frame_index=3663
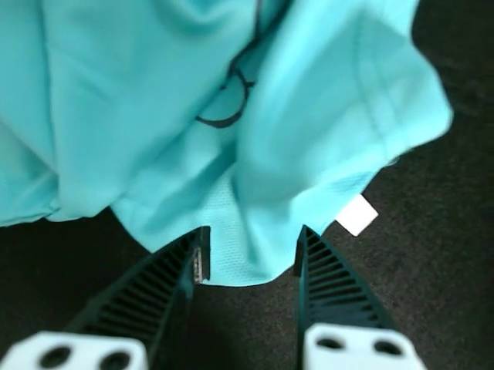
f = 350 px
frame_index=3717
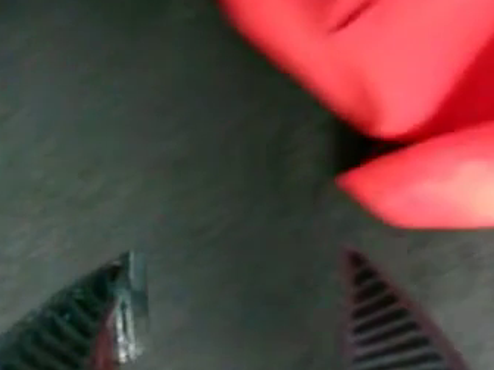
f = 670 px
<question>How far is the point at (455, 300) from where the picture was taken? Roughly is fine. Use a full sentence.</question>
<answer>Relative to the camera, the point at (455, 300) sits at a depth of 201 millimeters.</answer>
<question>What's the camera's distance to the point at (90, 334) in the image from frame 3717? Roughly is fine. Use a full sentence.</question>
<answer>Measured from the camera, the point at (90, 334) in the image from frame 3717 is 108 millimeters away.</answer>
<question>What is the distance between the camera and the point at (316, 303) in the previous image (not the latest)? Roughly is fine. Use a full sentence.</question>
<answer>The camera's distance to the point at (316, 303) in the previous image (not the latest) comes out to 89 millimeters.</answer>
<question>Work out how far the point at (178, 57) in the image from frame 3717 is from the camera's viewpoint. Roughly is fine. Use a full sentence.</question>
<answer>The picture puts the point at (178, 57) in the image from frame 3717 at a depth of 196 millimeters.</answer>
